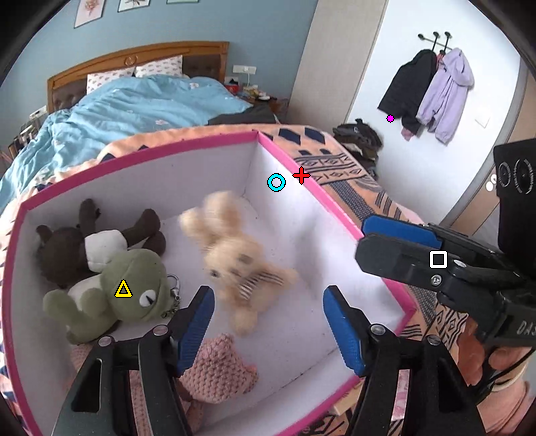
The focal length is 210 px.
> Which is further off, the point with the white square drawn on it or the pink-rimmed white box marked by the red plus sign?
pink-rimmed white box marked by the red plus sign
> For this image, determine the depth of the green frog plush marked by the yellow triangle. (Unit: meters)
0.128
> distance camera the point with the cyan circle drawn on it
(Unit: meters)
0.222
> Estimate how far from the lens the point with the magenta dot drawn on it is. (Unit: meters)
1.183
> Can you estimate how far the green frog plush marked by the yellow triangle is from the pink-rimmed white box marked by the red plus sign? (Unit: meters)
0.183
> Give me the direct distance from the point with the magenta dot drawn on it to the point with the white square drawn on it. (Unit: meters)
1.670
